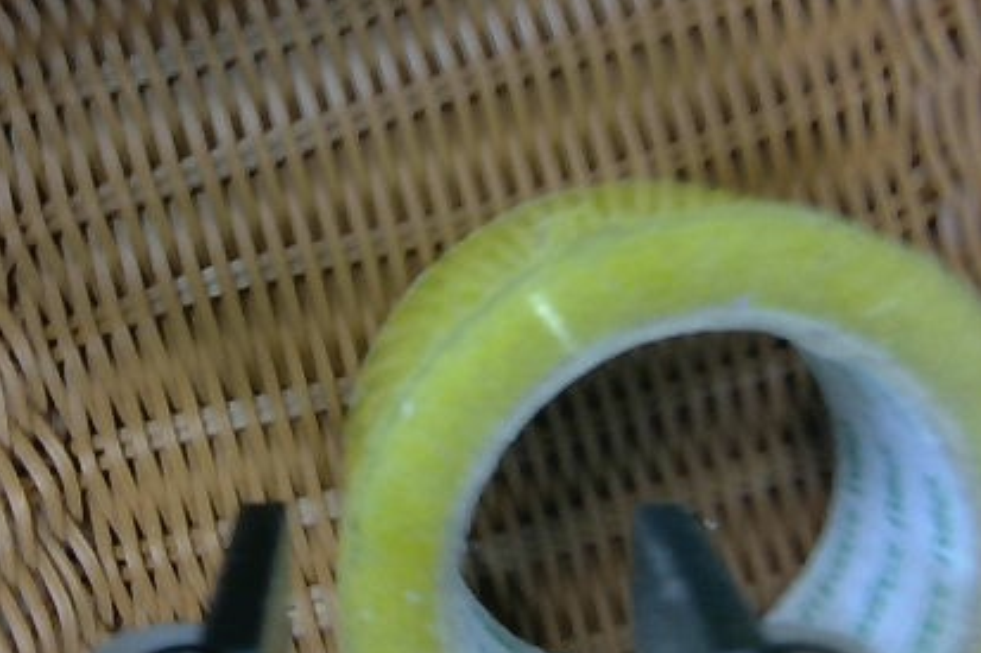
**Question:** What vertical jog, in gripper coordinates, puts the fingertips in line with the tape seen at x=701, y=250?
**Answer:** The gripper should go 4.6 cm up.

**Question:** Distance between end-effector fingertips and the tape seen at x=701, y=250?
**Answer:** 5.8 cm in a straight line.

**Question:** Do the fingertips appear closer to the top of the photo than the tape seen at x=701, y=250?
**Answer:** No.

